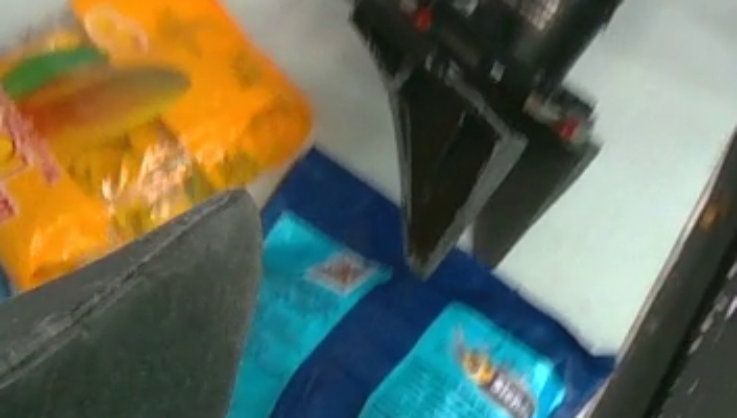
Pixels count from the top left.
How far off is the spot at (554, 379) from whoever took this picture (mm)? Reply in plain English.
The range from the camera to the spot at (554, 379) is 430 mm.
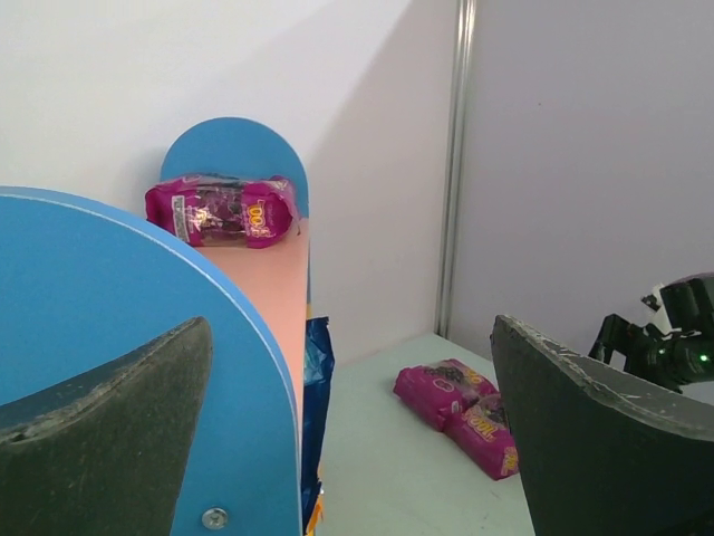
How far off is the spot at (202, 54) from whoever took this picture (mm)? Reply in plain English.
The range from the camera to the spot at (202, 54) is 710 mm.
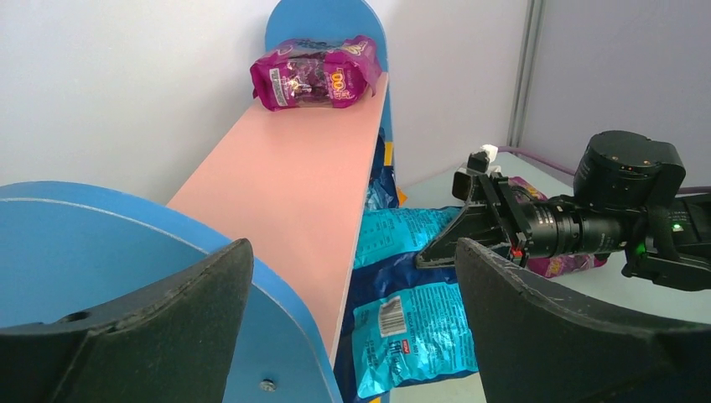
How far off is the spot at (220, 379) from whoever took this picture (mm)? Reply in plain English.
The range from the camera to the spot at (220, 379) is 114 mm.
